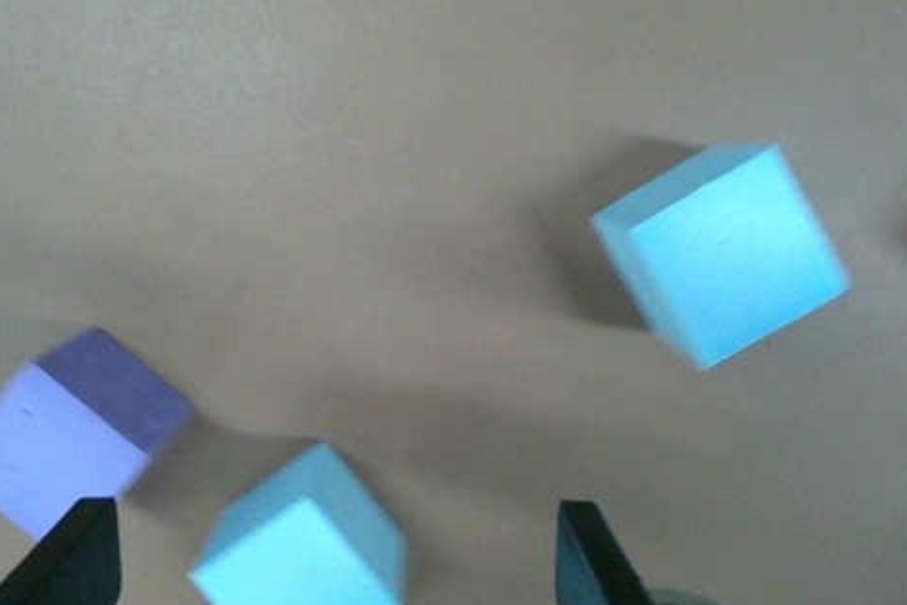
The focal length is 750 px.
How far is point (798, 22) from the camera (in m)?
0.316
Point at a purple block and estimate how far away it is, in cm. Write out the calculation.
Position in the image: (73, 431)
Endpoints: (3, 514), (133, 357)
Apparent span = √((133 − 3)² + (514 − 357)²) = 204 px
Physical span ≈ 8.1 cm
Distance from the camera = focal length × physical span ÷ apparent span = 750 × 8.1 ÷ 204 = 29.8 cm
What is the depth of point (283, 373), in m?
0.345
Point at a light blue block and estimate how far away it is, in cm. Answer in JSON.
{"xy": [298, 567], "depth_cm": 29.5}
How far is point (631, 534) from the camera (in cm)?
35.2
